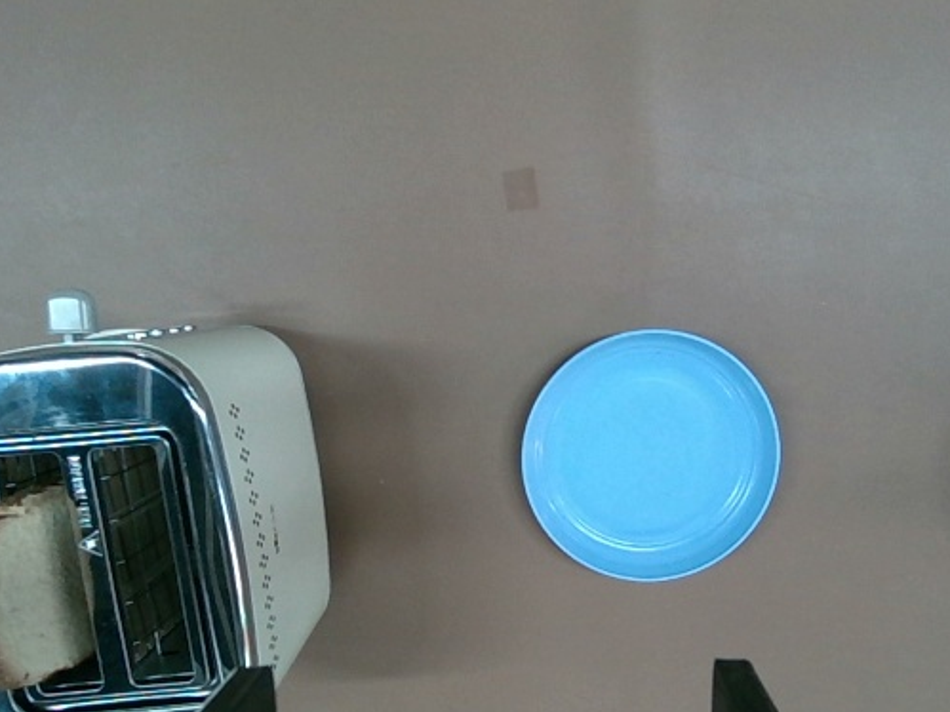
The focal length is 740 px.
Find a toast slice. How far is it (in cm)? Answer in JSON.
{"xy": [10, 589], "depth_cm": 37.8}
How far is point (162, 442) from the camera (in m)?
0.392
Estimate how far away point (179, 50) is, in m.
0.527
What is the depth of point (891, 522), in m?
0.603
